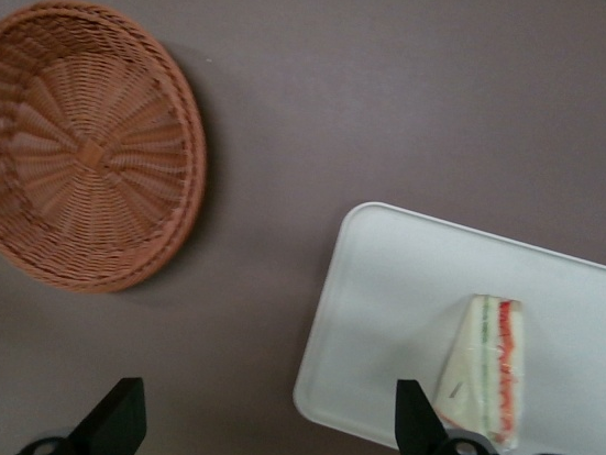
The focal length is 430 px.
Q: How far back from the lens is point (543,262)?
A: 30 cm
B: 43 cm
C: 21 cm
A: B
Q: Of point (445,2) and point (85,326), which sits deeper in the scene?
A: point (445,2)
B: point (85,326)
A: B
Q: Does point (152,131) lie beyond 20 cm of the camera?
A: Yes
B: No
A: A
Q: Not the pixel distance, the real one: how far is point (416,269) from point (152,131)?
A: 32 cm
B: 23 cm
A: A
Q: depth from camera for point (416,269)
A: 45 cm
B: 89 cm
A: A
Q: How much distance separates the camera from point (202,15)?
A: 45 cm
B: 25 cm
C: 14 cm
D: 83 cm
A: A
